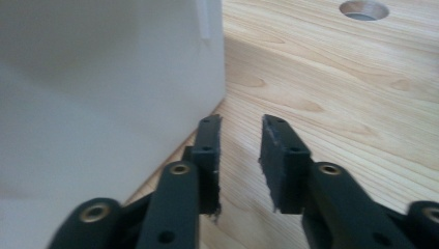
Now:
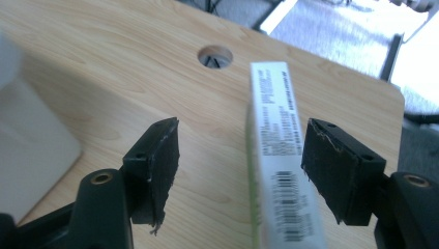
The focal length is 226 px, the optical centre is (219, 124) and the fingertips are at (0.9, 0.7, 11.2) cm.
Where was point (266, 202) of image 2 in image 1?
out of view
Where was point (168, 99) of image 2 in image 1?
[316, 49]
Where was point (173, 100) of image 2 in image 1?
[323, 50]
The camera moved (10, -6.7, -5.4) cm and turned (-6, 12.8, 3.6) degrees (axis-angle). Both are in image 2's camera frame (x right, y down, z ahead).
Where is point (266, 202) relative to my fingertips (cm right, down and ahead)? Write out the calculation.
In image 1: out of view, so can't triangulate
Estimated depth ≈ 12.2 cm
Right of the camera = (x − centre x) × depth ÷ focal length = (266 − 219) × 12.2 ÷ 226 = 2.5 cm
Down from the camera = (y − centre y) × depth ÷ focal length = (202 − 124) × 12.2 ÷ 226 = 4.2 cm
From the fingertips = (right, down, depth) − fingertips = (2.5, 4.2, 12.2) − (0.9, 0.7, 11.2) = (1.6, 3.5, 1.0) cm
Between the fingers? no
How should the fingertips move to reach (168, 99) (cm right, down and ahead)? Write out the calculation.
In image 1: (316, 49)
Lens distortion: small
With the camera's turn undone = (316, 49) rotated by (6, -12.8, -3.6) degrees = (258, 23)
Shift in x = 258 − 168 = 90 px
Pixels from centre = 258 − 219 = 39 px
Depth = (focal length × move right − pixels from centre × move ahead) ÷ shift = (226 × 10 − 39 × (-5.4)) ÷ 90 = (2260 − (-210.6)) ÷ 90 = 2470.6 ÷ 90 = 27.5 cm
Right of the camera = (x − centre x) × depth ÷ focal length = (168 − 219) × 27.5 ÷ 226 = -6.2 cm
Down from the camera = (y − centre y) × depth ÷ focal length = (99 − 124) × 27.5 ÷ 226 = -3.0 cm
From the fingertips = (right, down, depth) − fingertips = (-6.2, -3.0, 27.5) − (0.9, 0.7, 11.2) = (-7.1, -3.7, 16.3) cm
Between the fingers? no
